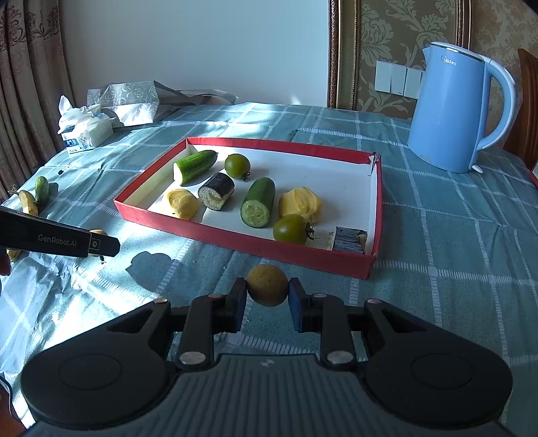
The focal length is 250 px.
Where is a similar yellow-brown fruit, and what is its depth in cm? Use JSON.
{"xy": [267, 284], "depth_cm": 13.4}
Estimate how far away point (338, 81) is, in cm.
58.9
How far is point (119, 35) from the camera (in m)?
0.669
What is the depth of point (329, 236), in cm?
26.0
